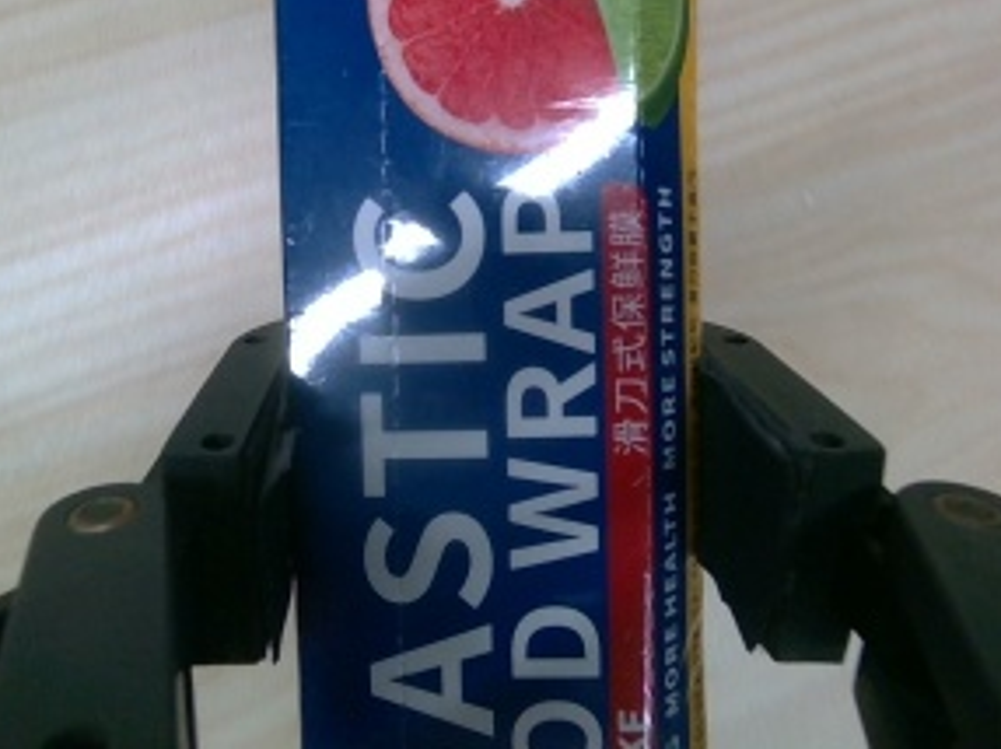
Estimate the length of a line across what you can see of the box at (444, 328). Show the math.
Physical size ~ 4.5 cm
Edges: (290, 330), (693, 325)
Apparent size = sqrt((693 - 290)**2 + (330 - 325)**2) = 403 px
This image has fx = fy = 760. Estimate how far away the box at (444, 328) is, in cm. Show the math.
Distance = focal length * physical size / apparent size = 760 * 4.5 / 403 = 8.5 cm
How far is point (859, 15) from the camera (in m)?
0.149
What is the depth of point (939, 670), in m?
0.054
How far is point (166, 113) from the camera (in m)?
0.134
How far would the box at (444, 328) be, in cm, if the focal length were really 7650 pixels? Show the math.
Distance = focal length * physical size / apparent size = 7650 * 4.5 / 403 = 85.4 cm
